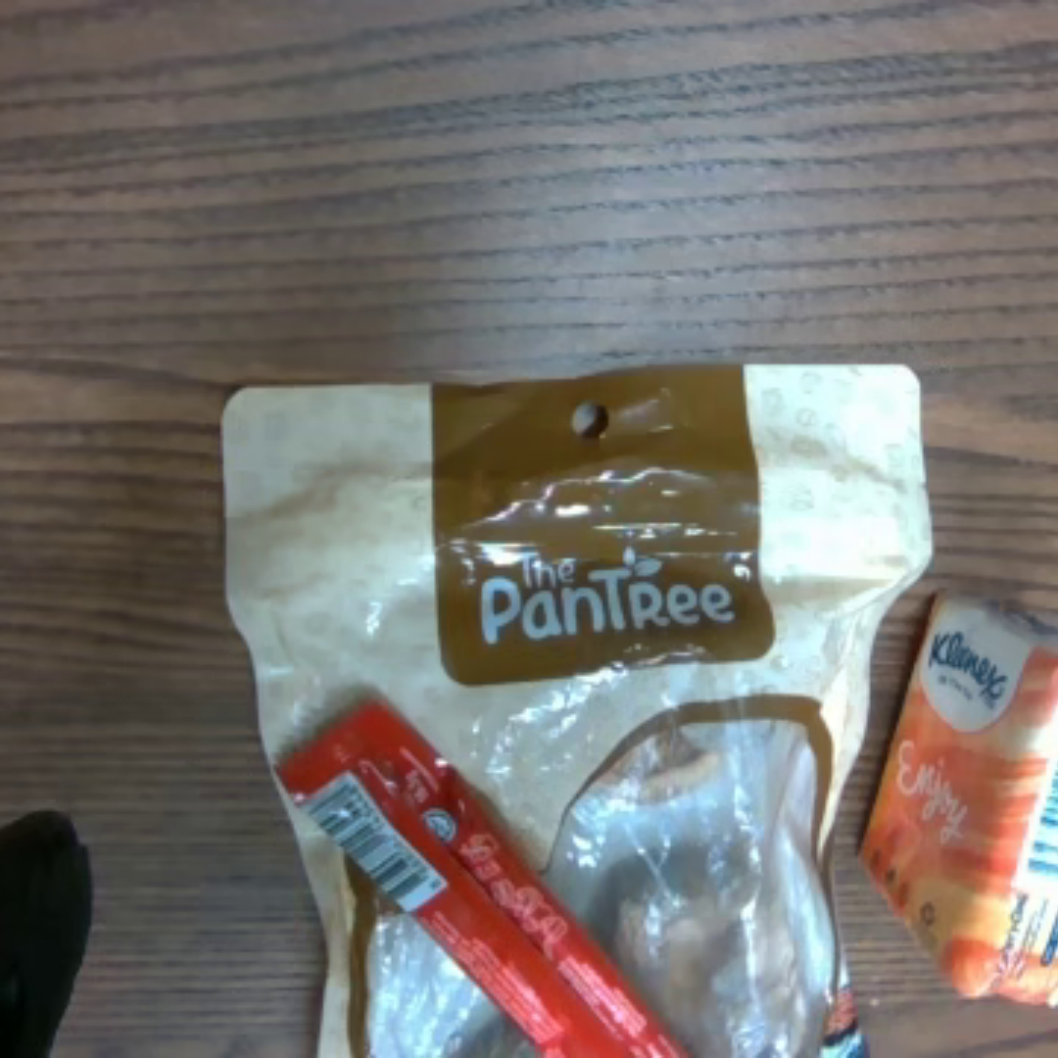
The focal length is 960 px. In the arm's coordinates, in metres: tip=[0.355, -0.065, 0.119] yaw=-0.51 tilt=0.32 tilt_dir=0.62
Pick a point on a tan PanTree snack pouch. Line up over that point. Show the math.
Tan PanTree snack pouch: pixel (586, 562)
Where the gripper would land: (506, 610)
Offset right in the image ≈ 0.017 m
Offset up in the image ≈ 0.008 m
Image right, in the arm's axes = (cos(yaw), sin(yaw)) = (cos(-0.51), sin(-0.51)) = (0.873, -0.488)
Image up, in the arm's axes = (-sin(yaw), cos(yaw)) = (0.488, 0.873)
Move = offset right × image right + offset up × image up = 0.017 × (0.873, -0.488) + 0.008 × (0.488, 0.873) = (0.019, -0.001) m
Goal = tip + move = (0.355, -0.065) + (0.019, -0.001) = (0.374, -0.066) m
Distance to move = √(0.019² + (-0.001)²) = 0.019 m
Lined up already (within 0.02 m)? 0.019 < 0.02, so yes
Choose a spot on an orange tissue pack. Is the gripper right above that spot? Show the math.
Orange tissue pack: pixel (1030, 709)
Where the gripper would land: (506, 610)
Offset right in the image ≈ 0.103 m
Offset up in the image ≈ -0.018 m
Image right, in the arm's axes = (cos(yaw), sin(yaw)) = (cos(-0.51), sin(-0.51)) = (0.873, -0.488)
Image up, in the arm's axes = (-sin(yaw), cos(yaw)) = (0.488, 0.873)
Move = offset right × image right + offset up × image up = 0.103 × (0.873, -0.488) + (-0.018) × (0.488, 0.873) = (0.081, -0.066) m
Goal = tip + move = (0.355, -0.065) + (0.081, -0.066) = (0.436, -0.131) m
Distance to move = √(0.081² + (-0.066)²) = 0.104 m
Lined up (within 0.02 m)? 0.104 ≥ 0.02, so no
